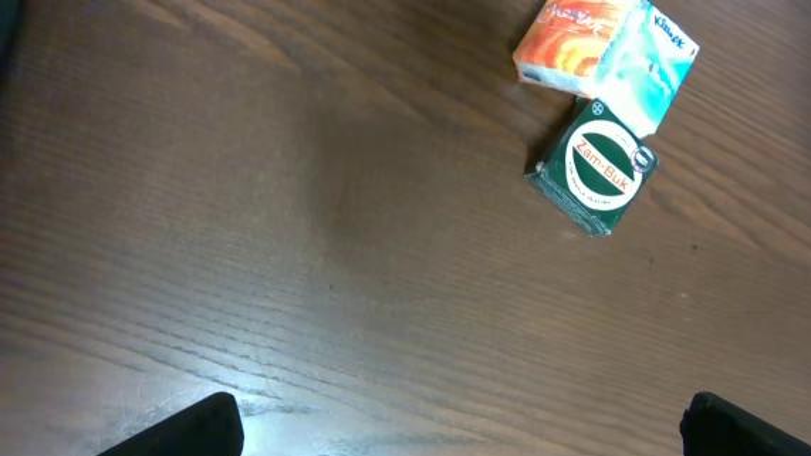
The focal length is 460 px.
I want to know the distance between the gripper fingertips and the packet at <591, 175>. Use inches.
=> 8.8 inches.
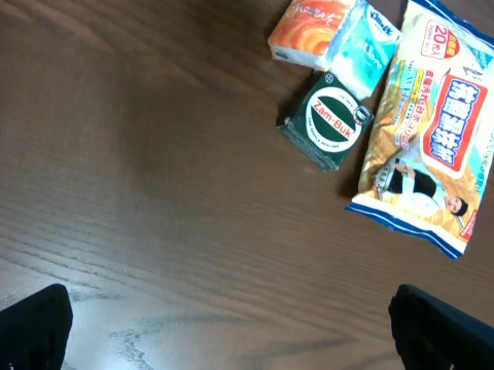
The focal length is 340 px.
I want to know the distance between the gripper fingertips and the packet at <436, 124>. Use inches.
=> 11.6 inches.
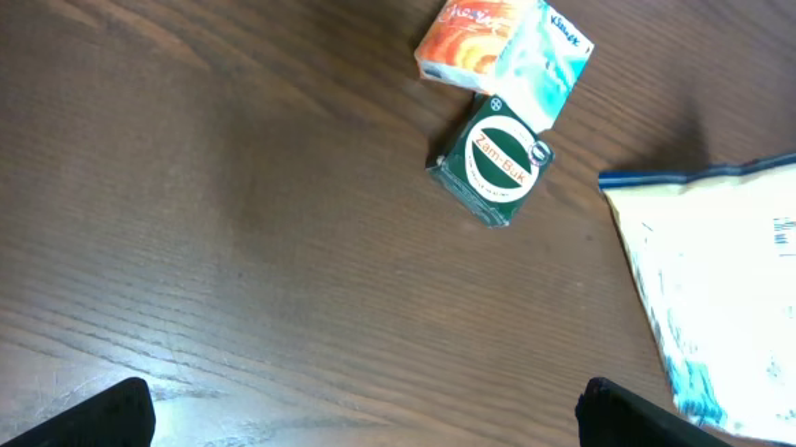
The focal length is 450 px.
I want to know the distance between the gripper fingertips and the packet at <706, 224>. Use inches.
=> 13.4 inches.
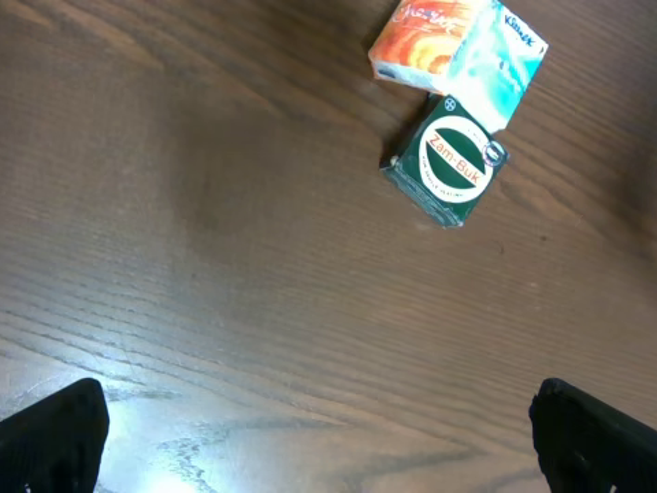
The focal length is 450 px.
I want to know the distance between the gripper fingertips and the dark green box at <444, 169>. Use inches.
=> 8.8 inches.
